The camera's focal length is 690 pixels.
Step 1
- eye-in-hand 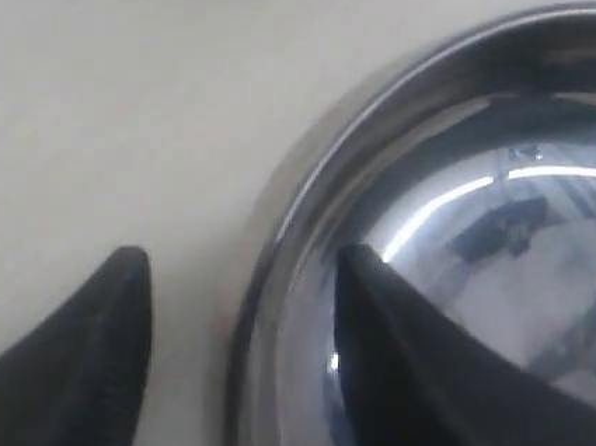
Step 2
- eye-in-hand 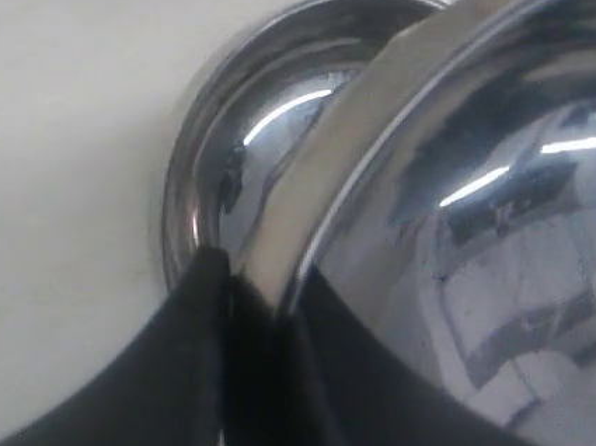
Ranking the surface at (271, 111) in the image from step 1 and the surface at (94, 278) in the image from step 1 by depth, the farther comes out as the surface at (271, 111) in the image from step 1.
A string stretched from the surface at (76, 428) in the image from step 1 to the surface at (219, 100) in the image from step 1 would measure 10 centimetres.
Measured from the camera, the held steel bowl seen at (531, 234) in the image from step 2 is 16 centimetres away.
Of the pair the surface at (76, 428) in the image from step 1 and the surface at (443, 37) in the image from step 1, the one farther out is the surface at (443, 37) in the image from step 1.
